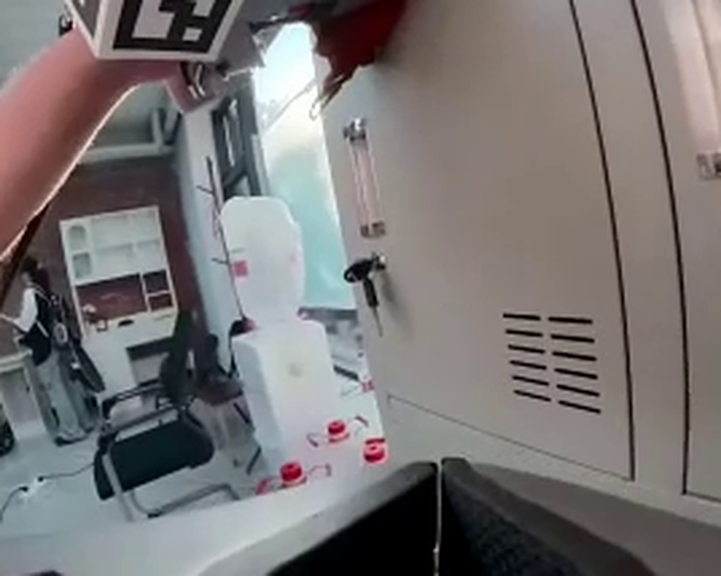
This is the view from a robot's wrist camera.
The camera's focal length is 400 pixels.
The photo places the spot at 681,275 at a depth of 15.0 cm.
From the viewpoint of this photo, the spot at 708,286 is 13.8 cm away.
Looking at the spot at 238,154 and the spot at 531,192, the camera sits closer to the spot at 531,192.
The photo places the spot at 227,4 at a depth of 17.3 cm.
The real-world distance between the spot at 531,192 and the spot at 681,275 is approximately 9.4 cm.
